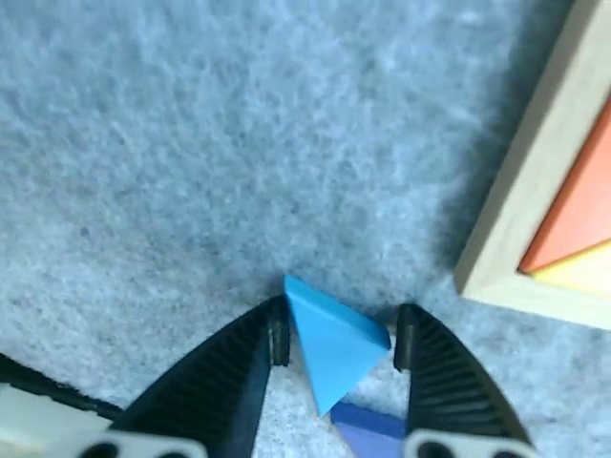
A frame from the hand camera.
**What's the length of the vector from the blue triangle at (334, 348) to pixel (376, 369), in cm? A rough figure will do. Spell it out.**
two centimetres

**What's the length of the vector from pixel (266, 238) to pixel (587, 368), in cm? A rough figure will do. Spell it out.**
nine centimetres

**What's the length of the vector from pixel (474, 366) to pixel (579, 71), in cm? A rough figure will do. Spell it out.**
six centimetres

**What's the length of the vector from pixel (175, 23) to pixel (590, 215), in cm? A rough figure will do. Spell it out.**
nine centimetres

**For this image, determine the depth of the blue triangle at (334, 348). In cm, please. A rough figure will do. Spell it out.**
eleven centimetres

